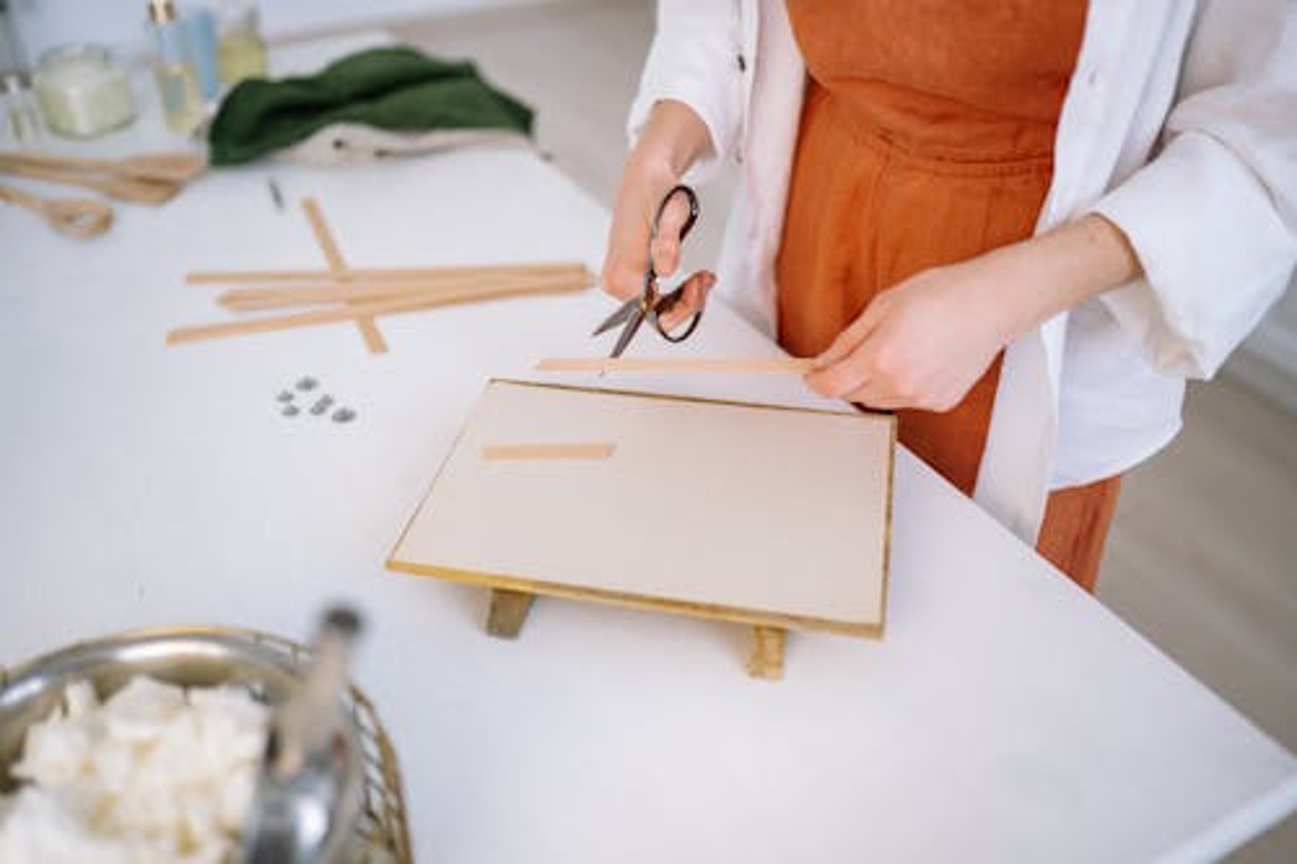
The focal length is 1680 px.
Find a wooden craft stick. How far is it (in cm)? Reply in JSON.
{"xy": [317, 317], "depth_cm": 122.2}
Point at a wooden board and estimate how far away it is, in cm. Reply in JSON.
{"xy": [667, 507], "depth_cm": 100.3}
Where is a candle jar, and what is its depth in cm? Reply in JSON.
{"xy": [84, 92], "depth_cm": 147.5}
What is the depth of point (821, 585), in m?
0.951
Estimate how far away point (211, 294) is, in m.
1.254
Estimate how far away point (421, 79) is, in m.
1.513
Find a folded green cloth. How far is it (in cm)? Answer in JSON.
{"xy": [361, 102], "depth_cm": 147.1}
